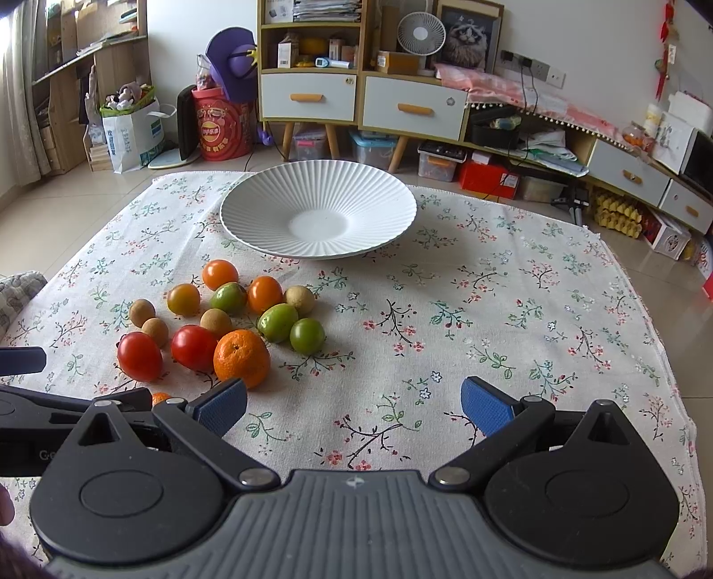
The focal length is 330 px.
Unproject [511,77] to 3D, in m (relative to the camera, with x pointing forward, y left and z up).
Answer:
(1.028, -0.656, 0.935)

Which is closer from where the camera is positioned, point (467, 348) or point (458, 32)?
point (467, 348)

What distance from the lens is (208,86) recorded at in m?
1.09

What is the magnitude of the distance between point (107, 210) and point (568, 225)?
1.49m

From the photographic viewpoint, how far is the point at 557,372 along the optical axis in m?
0.24

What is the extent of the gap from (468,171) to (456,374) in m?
1.10

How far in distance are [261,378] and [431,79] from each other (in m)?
1.13

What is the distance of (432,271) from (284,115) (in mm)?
1061

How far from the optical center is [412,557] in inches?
1.45

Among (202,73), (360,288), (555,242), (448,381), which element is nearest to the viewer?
(448,381)

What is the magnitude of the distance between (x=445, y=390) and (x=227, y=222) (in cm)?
25.2

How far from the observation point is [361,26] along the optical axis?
81.6 cm

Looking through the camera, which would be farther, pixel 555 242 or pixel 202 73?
pixel 202 73

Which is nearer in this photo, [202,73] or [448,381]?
[448,381]

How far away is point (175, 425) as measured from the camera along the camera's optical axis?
0.07 meters

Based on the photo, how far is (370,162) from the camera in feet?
4.02

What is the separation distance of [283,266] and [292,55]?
1.07m

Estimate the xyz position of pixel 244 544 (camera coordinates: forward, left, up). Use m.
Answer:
(0.038, 0.016, -0.036)

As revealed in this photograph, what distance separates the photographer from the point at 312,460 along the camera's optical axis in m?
0.19

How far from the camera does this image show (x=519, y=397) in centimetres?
23.1

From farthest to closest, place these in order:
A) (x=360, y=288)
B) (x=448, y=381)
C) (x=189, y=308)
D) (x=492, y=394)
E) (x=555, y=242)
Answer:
1. (x=555, y=242)
2. (x=360, y=288)
3. (x=189, y=308)
4. (x=448, y=381)
5. (x=492, y=394)

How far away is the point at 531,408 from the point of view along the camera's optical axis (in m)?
0.08

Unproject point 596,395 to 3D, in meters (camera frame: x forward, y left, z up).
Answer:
(0.226, -0.213, -0.081)
